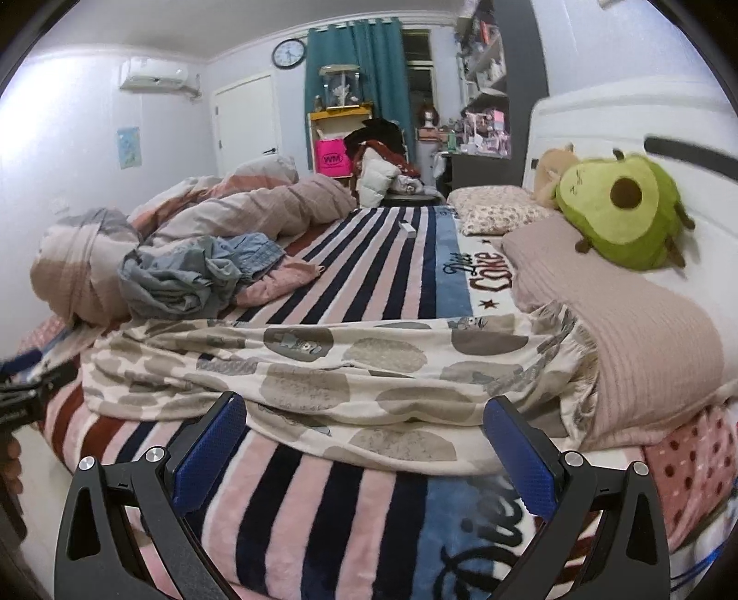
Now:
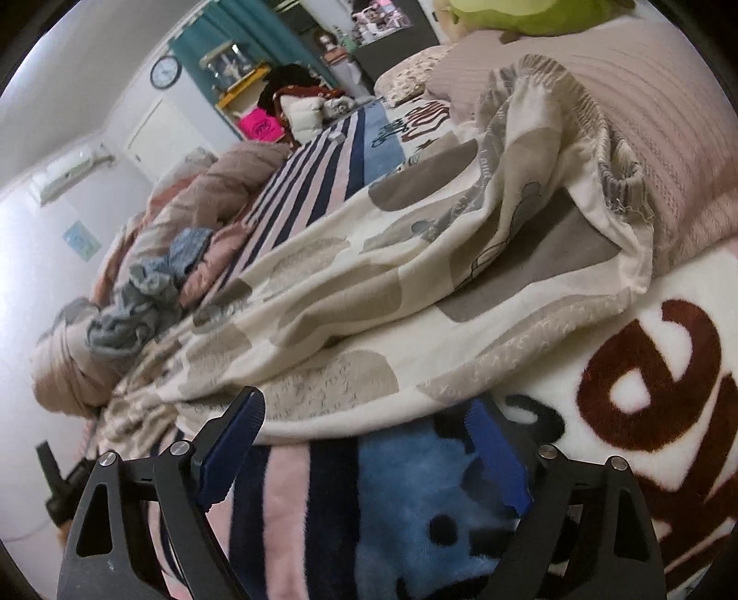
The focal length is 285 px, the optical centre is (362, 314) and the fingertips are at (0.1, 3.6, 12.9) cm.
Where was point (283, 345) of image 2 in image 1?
[391, 413]
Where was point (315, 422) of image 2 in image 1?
[405, 463]
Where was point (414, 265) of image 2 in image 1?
[482, 405]
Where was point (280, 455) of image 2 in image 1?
[373, 474]
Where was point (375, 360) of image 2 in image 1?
[443, 441]
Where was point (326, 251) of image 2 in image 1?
[407, 353]
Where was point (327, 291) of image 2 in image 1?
[426, 393]
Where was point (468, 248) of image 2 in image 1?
[509, 408]
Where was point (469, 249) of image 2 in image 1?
[509, 408]
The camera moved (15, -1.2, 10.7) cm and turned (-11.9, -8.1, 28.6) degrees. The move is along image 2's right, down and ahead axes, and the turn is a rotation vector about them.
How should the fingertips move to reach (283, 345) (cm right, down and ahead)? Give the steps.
In image 1: (391, 413)
Lens distortion: small
Corrected for the turn = (391, 413) rotated by (11.9, 8.1, -28.6) degrees = (459, 320)
Disparity in x = 459 - 283 = 176 px
Pixels from centre = 459 - 362 = 97 px
Depth = (focal length · move right - pixels from centre · move ahead) / disparity = (285 · 15 - 97 · 10.7) / 176 = (4275 - 1037.9) / 176 = 3237.1 / 176 = 18.4 cm
Right of the camera = (x - centre x) · depth / focal length = (283 - 362) · 18.4 / 285 = -5.1 cm
Down from the camera = (y - centre y) · depth / focal length = (345 - 314) · 18.4 / 285 = 2.0 cm
Offset = (right, down, depth) - fingertips = (-5.1, 2.0, 18.4) - (0.1, 3.6, 12.9) = (-5.2, -1.6, 5.5) cm
Is that point where the fingertips would close? no
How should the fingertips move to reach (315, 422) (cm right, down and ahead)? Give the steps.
In image 1: (405, 463)
Lens distortion: too large to triangulate
Depth ≈ 13.8 cm
Right of the camera ≈ -2.4 cm
Down from the camera ≈ 5.6 cm
Offset = (right, down, depth) - fingertips = (-2.4, 5.6, 13.8) - (0.1, 3.6, 12.9) = (-2.5, 2.0, 0.9) cm
Is that point where the fingertips would close? no
